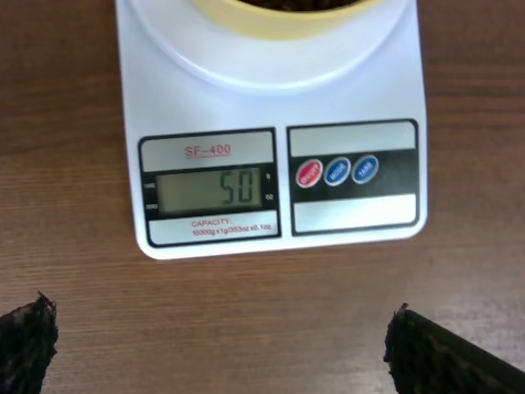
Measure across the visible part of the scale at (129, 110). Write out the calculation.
Actual size ≈ 15.3 cm
Edge pixels: (125, 131), (426, 107)
Size in the image = √((426 - 125)² + (131 - 107)²) = 302 px
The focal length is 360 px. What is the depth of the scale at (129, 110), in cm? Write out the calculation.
Depth = focal length · actual size / size in the image = 360 · 15.3 / 302 = 18.2 cm
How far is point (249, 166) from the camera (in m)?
0.180
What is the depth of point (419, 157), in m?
0.184
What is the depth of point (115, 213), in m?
0.197
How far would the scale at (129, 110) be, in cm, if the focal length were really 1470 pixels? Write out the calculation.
Depth = focal length · actual size / size in the image = 1470 · 15.3 / 302 = 74.5 cm
